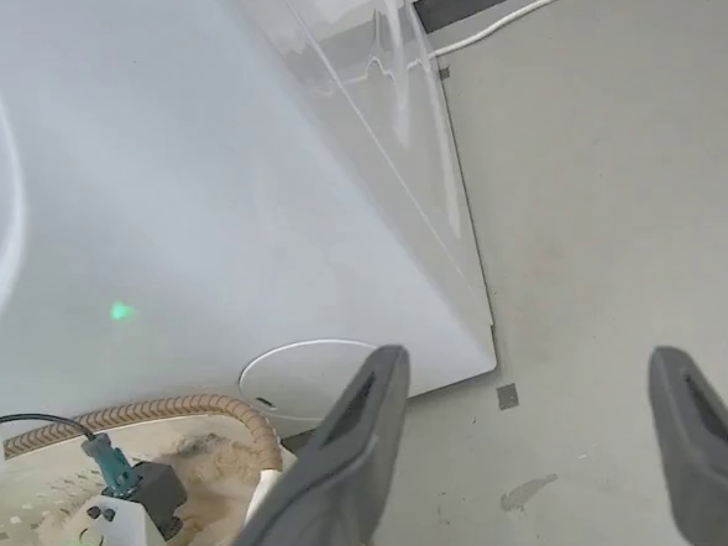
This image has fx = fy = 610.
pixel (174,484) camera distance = 40 cm
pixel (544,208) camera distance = 56 cm
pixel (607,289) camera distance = 48 cm
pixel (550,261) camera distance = 52 cm
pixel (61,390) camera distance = 43 cm
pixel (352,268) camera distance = 35 cm
